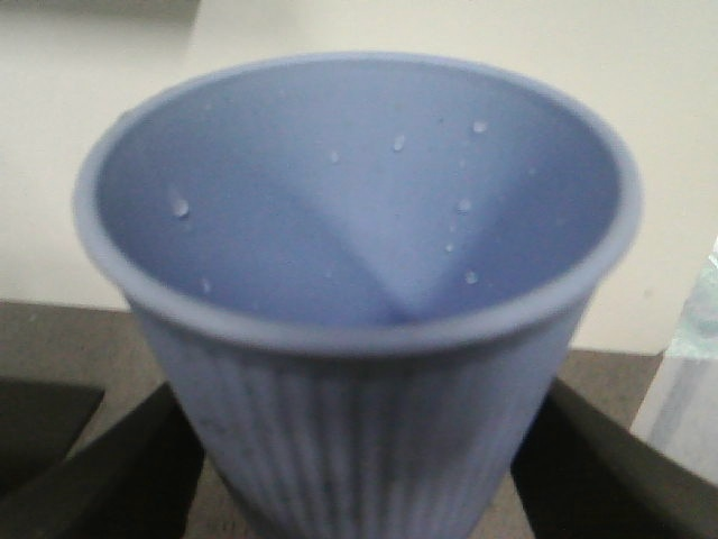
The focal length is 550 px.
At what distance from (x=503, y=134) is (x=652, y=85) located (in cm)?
35.8

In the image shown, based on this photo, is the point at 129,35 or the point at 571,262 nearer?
the point at 571,262

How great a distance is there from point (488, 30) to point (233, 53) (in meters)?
0.186

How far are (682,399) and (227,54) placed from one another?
0.456 meters

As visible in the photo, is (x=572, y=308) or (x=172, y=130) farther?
(x=172, y=130)

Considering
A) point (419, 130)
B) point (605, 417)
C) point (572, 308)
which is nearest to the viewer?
point (572, 308)

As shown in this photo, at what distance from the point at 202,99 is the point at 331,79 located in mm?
27

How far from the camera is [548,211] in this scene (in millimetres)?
100

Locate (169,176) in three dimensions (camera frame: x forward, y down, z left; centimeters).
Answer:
(10.0, -1.5, 3.5)

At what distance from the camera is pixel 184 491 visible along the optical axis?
0.099 meters

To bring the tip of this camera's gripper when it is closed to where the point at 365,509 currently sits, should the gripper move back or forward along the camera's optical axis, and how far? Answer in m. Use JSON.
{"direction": "back", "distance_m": 0.037}

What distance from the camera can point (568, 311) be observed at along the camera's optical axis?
0.208 ft

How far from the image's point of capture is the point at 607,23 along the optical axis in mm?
379

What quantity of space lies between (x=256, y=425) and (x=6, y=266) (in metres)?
0.540

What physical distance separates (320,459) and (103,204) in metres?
0.046

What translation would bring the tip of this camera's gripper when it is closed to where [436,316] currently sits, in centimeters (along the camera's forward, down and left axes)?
(1.3, -1.8, -1.7)

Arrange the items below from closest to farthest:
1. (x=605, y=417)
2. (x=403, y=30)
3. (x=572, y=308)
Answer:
(x=572, y=308) → (x=605, y=417) → (x=403, y=30)

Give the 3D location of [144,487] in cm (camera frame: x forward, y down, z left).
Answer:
(8.3, 3.4, 3.3)

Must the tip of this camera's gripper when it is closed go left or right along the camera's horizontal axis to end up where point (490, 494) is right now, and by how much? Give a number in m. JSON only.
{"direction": "right", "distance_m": 0.022}

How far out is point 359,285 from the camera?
0.136m

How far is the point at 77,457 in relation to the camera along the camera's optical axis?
0.265ft

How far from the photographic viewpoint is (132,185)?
9.1 cm

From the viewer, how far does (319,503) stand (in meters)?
0.080

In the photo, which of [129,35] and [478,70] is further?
[129,35]

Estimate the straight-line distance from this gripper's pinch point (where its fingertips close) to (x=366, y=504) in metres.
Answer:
0.038

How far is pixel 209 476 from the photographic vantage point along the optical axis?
366 millimetres

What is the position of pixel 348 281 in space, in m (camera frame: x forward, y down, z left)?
(0.135, 0.006, 0.004)
